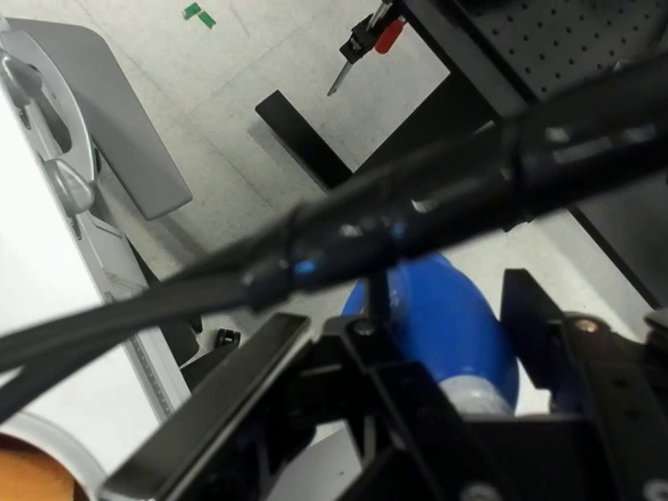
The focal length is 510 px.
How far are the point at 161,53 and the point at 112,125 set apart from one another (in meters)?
0.777

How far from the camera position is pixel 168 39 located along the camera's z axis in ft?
3.935

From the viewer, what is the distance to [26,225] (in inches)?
10.27

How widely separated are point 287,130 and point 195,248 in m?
0.339

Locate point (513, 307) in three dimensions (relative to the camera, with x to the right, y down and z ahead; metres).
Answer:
(0.057, 0.018, 0.158)

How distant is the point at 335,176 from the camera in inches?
46.19

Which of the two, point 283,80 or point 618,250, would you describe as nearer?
point 618,250

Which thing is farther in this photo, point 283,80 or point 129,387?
point 283,80

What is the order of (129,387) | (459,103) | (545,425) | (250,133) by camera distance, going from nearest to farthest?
(545,425)
(129,387)
(459,103)
(250,133)

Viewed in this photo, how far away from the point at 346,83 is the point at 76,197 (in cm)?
105.6

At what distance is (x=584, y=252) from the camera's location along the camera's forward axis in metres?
1.335

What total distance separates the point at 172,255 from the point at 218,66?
0.457 metres

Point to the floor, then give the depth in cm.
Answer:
(207, 139), 119.5 cm

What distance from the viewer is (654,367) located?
11.4 cm

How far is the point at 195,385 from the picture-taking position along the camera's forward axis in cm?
69.9

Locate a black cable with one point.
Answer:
(403,209)

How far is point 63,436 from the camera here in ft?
0.846

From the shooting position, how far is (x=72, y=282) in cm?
26.2

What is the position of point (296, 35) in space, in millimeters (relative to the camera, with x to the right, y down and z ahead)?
(-91, -529, 1262)
